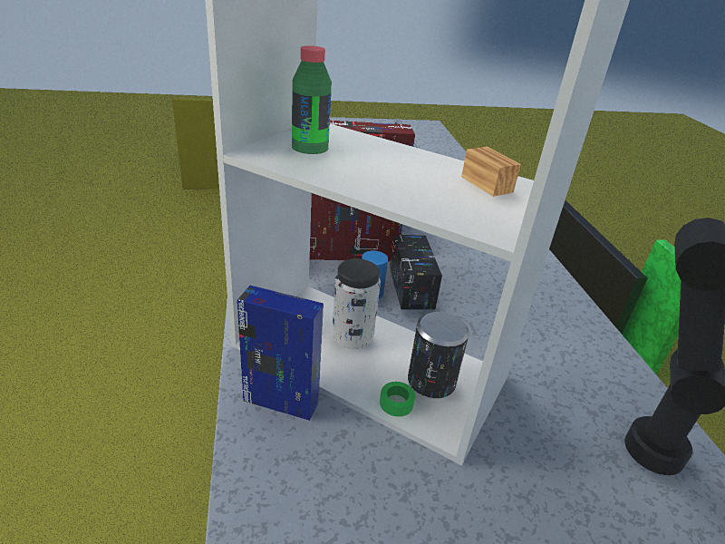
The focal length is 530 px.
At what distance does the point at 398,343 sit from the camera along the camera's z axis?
0.871m

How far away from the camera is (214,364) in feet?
6.785

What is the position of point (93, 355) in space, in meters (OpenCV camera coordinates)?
(-1.049, 0.327, 2.051)

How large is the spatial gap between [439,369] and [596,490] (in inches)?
9.82

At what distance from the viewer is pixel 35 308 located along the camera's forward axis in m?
2.255

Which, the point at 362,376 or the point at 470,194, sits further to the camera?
the point at 362,376

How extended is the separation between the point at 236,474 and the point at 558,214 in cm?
51.9

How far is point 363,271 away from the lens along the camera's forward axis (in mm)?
795

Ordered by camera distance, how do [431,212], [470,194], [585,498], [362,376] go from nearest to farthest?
[431,212], [470,194], [585,498], [362,376]

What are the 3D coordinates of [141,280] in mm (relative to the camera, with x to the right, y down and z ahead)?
(-1042, 41, 2483)

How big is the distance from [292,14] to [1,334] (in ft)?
6.734

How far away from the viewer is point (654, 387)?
0.848m

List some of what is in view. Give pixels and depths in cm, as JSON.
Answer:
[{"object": "can", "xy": [437, 354], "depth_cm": 72.4}, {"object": "bottle", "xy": [311, 102], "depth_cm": 65.2}, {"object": "jar", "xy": [355, 303], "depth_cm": 79.2}, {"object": "box", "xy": [280, 351], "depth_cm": 67.9}]

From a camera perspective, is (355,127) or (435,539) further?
(355,127)

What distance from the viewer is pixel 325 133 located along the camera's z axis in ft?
2.247

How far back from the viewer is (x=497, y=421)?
762 millimetres

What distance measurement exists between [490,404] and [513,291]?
277 millimetres

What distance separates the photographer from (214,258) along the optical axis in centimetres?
268.7
